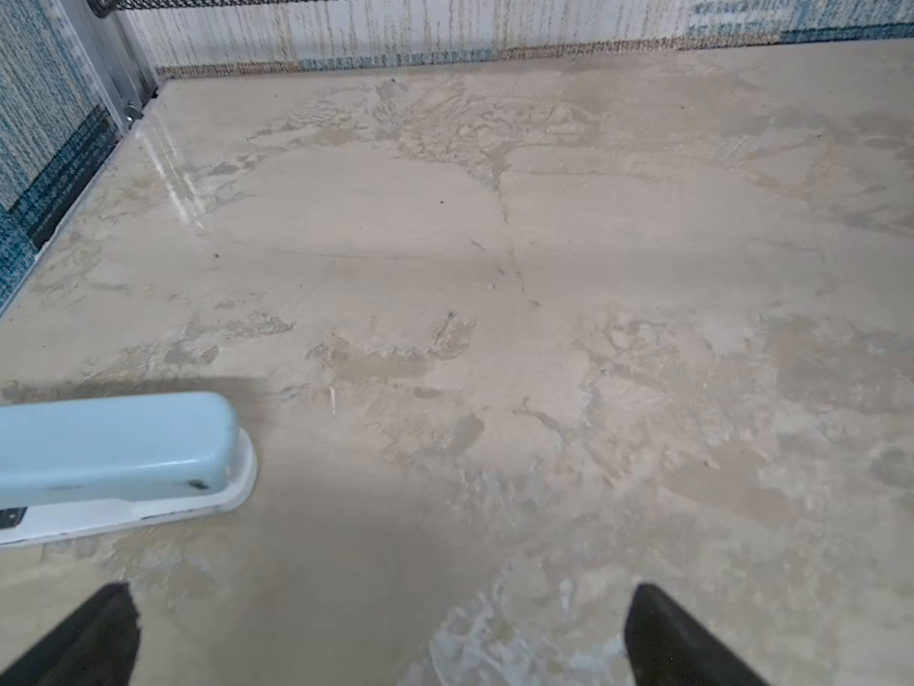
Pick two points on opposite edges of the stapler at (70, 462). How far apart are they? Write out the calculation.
Actual size: about 4.6 cm
Opposite edges: (65, 401), (78, 536)
Apparent size = sqrt((78 - 65)^2 + (536 - 401)^2) = 136 px
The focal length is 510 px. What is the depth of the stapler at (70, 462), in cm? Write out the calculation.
Depth = focal length * actual size / apparent size = 510 * 4.6 / 136 = 17.2 cm
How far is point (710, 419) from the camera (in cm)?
18.8
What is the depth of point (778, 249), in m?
0.23
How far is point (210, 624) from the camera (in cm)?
16.6
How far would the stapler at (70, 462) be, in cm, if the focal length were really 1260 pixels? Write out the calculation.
Depth = focal length * actual size / apparent size = 1260 * 4.6 / 136 = 42.6 cm
